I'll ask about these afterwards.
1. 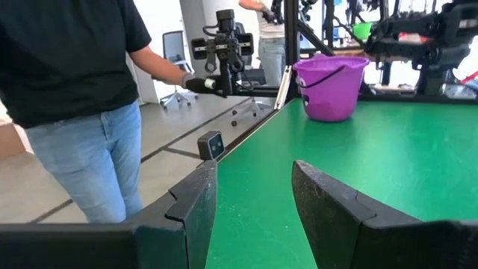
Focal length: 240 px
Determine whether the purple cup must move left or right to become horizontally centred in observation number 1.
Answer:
Left.
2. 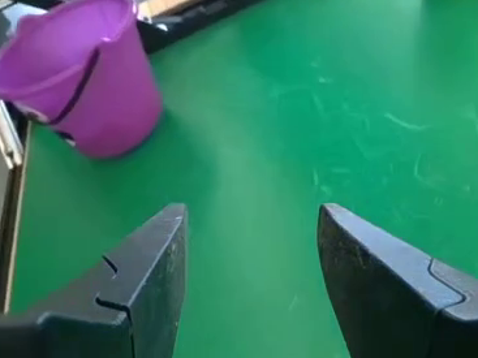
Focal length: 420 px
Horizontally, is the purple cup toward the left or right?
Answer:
Left.
